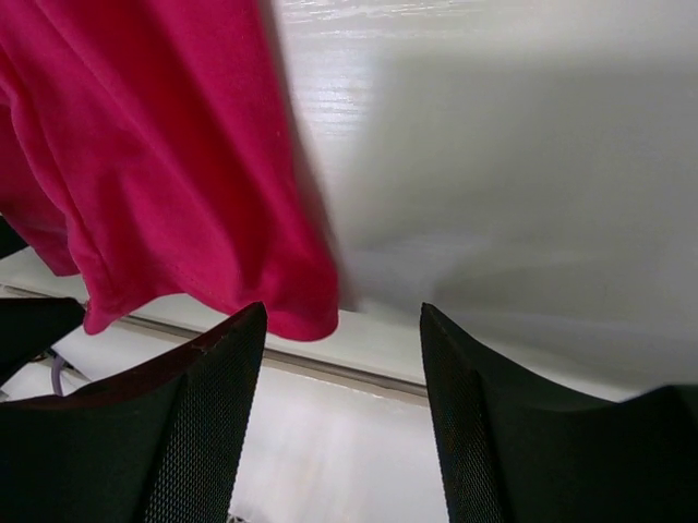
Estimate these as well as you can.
Prompt: Estimate the camera's range to the surface at column 22, row 484. I need it in centimeters.
Response: 4.7

Prompt: From where the camera stands, is the surface at column 421, row 414 or the surface at column 600, row 106 closer?
Response: surface at column 600, row 106

Prompt: how far is the surface at column 421, row 414 from the surface at column 351, row 203 in real life
I need it in centimeters.
Response: 11.2

Prompt: How far is the surface at column 417, row 497 from me, looking through this camera, in centimeters?
Response: 27.8

